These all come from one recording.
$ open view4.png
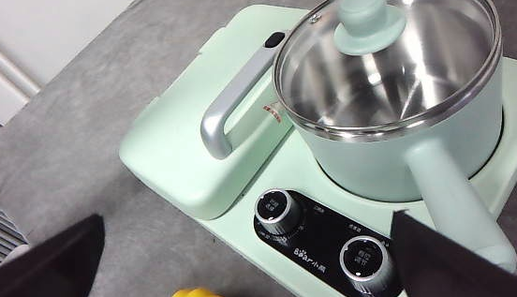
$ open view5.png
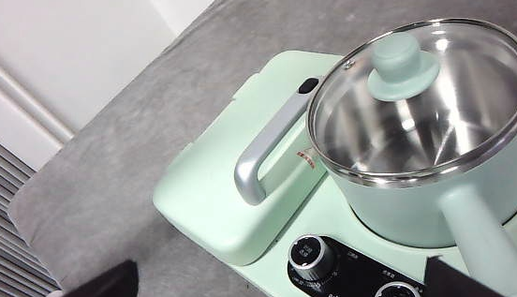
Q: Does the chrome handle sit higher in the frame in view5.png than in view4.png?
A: No
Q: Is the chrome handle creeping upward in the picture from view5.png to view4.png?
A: Yes
